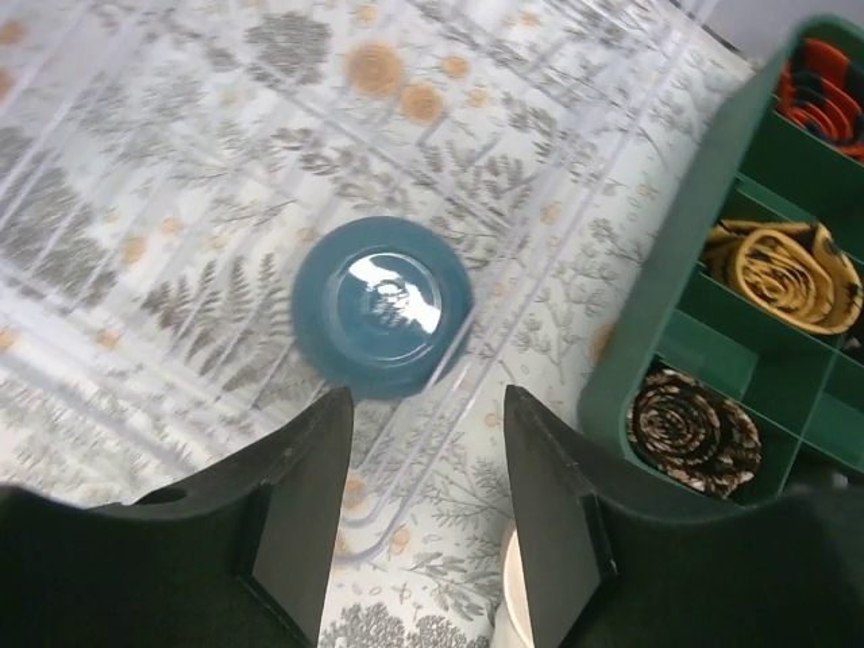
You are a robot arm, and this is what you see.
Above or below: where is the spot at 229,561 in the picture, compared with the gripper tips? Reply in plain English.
In the picture, the spot at 229,561 is below the gripper tips.
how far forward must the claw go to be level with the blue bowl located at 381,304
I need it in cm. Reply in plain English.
The blue bowl located at 381,304 lies ahead of the gripper tips, along the gripper axis, by 12.2 cm.
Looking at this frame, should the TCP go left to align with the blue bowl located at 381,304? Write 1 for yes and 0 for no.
1
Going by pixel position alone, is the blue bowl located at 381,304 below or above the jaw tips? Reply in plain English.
The blue bowl located at 381,304 appears above the jaw tips in the camera image.
